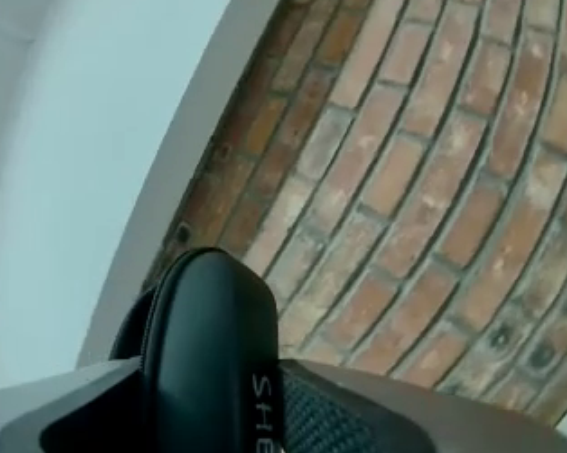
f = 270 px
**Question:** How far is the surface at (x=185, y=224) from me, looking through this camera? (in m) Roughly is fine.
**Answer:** 0.52 metres

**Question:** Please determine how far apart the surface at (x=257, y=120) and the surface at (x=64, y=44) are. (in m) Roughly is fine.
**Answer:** 0.91 metres

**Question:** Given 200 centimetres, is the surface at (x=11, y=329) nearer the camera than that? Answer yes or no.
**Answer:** yes

